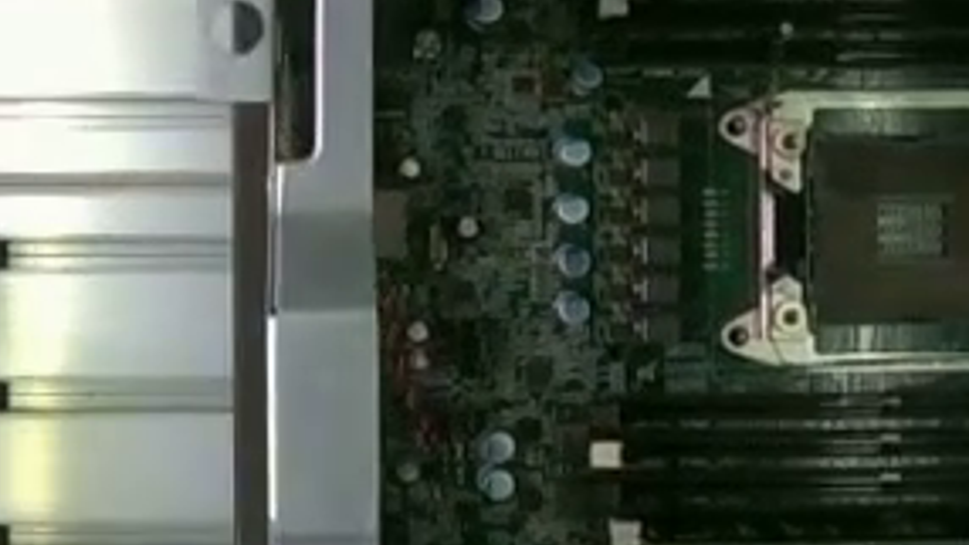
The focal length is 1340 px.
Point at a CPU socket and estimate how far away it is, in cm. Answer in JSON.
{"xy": [906, 204], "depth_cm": 35.6}
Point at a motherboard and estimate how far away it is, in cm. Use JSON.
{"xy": [906, 346], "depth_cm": 35.5}
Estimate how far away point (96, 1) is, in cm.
37.3
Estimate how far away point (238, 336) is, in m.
0.36
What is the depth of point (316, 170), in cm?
22.1
